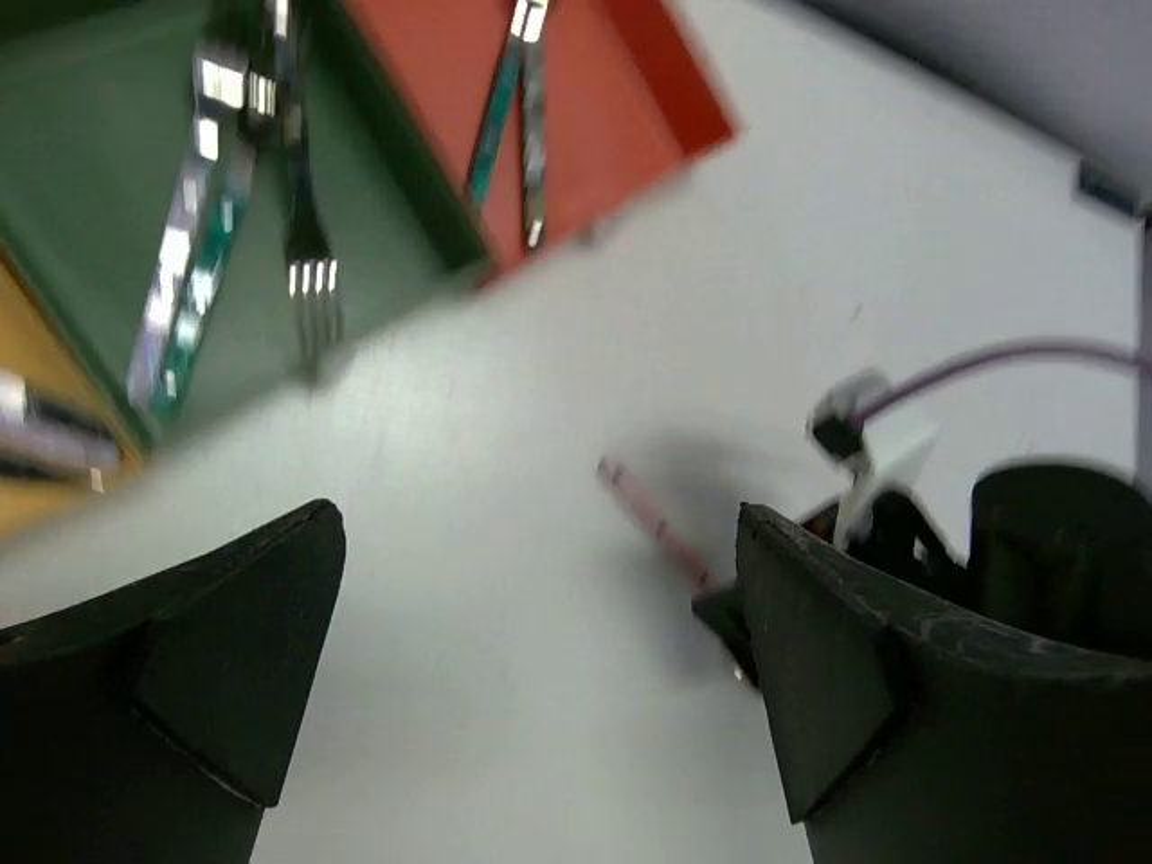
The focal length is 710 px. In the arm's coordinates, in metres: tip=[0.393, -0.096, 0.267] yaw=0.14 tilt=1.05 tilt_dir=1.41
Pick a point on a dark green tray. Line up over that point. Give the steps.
Dark green tray: pixel (94, 89)
Where the gripper would land: (341, 510)
Gap right in the image ≈ -0.121 m
Gap up in the image ≈ 0.201 m
Image right, in the arm's axes = (cos(yaw), sin(yaw)) = (cos(0.14), sin(0.14)) = (0.990, 0.140)
Image up, in the arm's axes = (-sin(yaw), cos(yaw)) = (-0.140, 0.990)
Move = gap right · image right + gap up · image up = -0.121 · (0.990, 0.140) + 0.201 · (-0.140, 0.990) = (-0.148, 0.182) m
Target = tip + move = (0.393, -0.096) + (-0.148, 0.182) = (0.245, 0.086) m
Distance to move = √((-0.148)² + 0.182²) = 0.235 m
Lined up to begin with (within 0.02 m)? 0.235 ≥ 0.02, so no
